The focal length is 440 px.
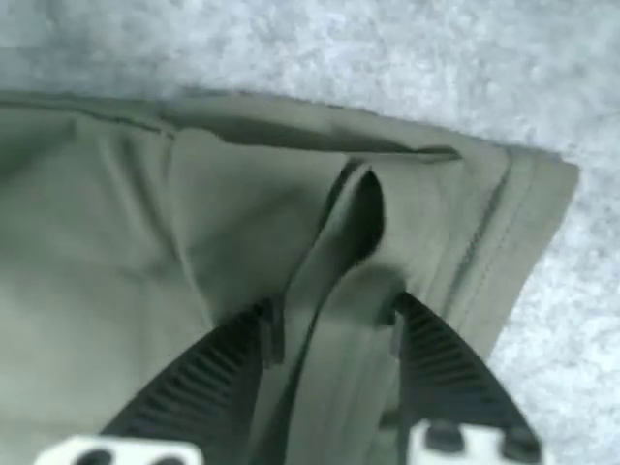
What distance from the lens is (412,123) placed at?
0.11 metres

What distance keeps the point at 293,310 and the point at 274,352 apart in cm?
1.2

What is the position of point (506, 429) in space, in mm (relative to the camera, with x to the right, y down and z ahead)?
(34, 34, 76)

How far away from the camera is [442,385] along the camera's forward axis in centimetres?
9.0

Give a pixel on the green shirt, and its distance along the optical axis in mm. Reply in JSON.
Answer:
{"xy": [146, 252], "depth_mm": 114}

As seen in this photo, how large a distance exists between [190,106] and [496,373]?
12.2 centimetres

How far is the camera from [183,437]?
0.08m

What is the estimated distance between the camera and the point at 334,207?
110mm

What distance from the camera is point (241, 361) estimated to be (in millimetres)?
99

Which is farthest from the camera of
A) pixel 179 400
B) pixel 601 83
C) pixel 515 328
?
pixel 515 328

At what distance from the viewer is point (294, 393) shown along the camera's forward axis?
0.13 meters

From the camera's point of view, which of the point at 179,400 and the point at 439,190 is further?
the point at 439,190

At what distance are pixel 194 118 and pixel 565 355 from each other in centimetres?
13.1

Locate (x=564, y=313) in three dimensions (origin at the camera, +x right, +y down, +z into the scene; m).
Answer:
(0.077, 0.024, 0.132)

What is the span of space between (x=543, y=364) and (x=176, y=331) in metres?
0.11

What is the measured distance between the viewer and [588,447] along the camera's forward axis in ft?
0.51

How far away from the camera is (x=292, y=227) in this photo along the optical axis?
0.369ft

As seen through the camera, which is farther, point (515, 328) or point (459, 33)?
point (515, 328)
